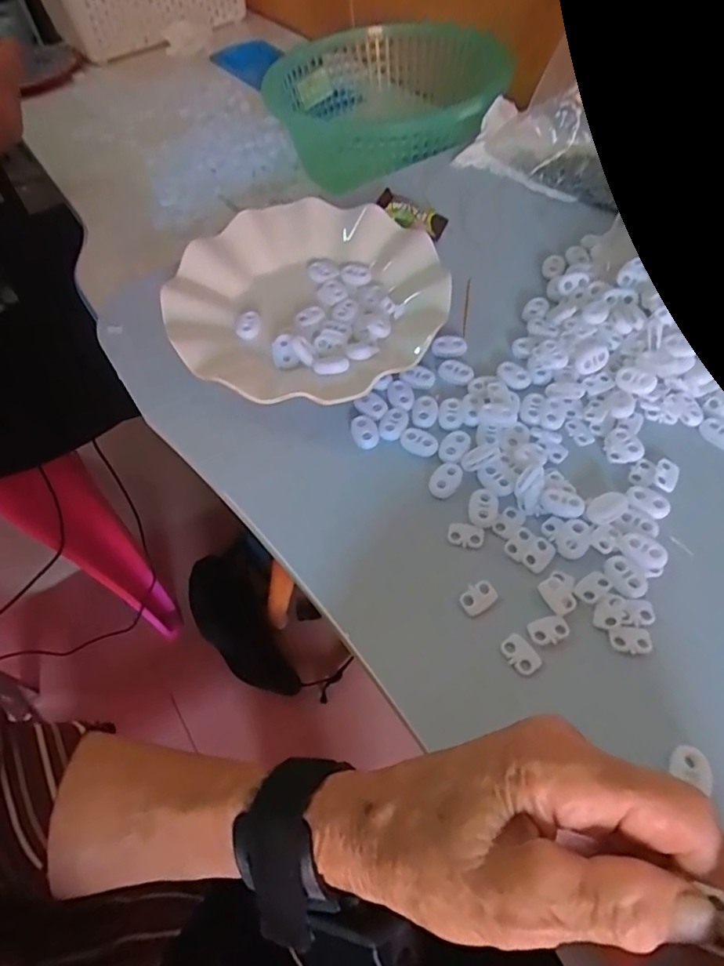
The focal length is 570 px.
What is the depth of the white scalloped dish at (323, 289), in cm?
37.0
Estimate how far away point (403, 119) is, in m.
0.516
